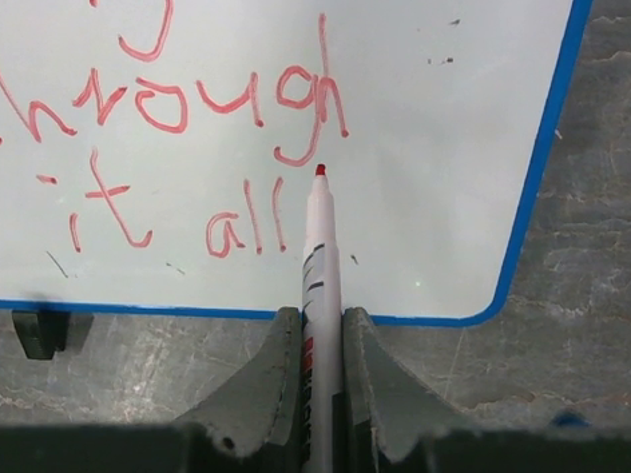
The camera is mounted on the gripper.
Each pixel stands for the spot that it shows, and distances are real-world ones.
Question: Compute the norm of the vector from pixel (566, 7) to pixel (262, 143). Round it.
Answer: Around 4 inches

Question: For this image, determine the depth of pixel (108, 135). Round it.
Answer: Around 9 inches

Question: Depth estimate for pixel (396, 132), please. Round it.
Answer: Around 8 inches

